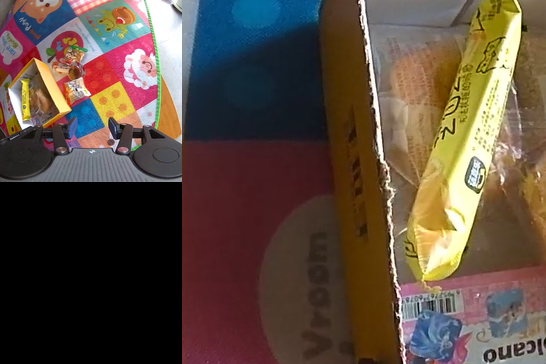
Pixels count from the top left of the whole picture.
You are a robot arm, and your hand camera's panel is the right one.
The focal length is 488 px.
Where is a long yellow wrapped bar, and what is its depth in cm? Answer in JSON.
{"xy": [468, 131], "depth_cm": 16.3}
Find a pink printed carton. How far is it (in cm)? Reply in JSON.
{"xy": [507, 322], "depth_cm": 19.9}
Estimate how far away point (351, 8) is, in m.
0.15
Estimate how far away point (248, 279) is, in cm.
19.8
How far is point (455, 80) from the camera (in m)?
0.18
